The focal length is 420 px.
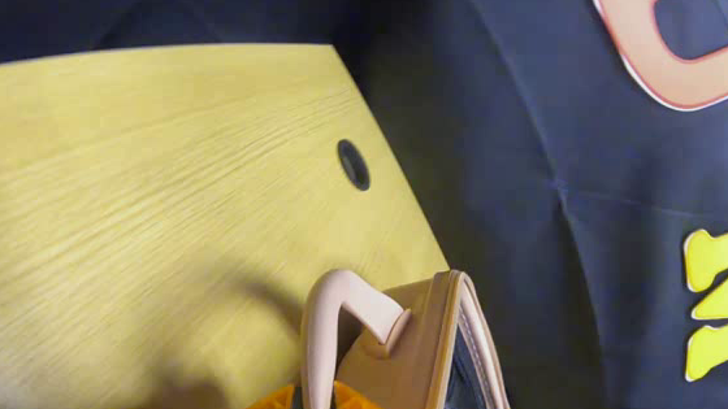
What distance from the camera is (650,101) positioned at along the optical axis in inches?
14.86

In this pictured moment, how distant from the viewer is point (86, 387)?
9.0 cm

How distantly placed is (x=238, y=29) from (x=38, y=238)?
17.22 inches

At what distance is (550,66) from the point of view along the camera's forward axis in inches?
15.42

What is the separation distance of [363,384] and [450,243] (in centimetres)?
37.1

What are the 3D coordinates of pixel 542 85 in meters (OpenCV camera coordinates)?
(0.196, -0.147, 0.403)

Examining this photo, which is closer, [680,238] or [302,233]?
[302,233]

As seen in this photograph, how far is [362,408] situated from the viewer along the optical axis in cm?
11.6

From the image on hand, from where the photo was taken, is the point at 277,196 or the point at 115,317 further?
the point at 277,196

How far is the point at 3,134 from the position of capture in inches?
3.46

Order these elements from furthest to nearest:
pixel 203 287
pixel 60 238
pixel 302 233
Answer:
1. pixel 302 233
2. pixel 203 287
3. pixel 60 238

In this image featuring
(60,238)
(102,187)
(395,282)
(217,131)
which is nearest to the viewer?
(60,238)

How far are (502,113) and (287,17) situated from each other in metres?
0.27

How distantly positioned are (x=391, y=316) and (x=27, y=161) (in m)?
0.16

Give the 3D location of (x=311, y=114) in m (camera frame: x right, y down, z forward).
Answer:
(-0.039, -0.077, 0.302)

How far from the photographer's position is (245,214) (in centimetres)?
19.1

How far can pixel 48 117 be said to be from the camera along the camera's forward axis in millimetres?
105

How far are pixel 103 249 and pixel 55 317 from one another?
0.104 feet

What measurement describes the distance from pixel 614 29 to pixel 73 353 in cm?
52.1

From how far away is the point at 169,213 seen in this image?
14.7 centimetres

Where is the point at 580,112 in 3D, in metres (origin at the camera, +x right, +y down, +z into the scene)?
(0.243, -0.117, 0.406)

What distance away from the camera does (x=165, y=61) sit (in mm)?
169

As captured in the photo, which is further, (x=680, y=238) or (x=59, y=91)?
(x=680, y=238)
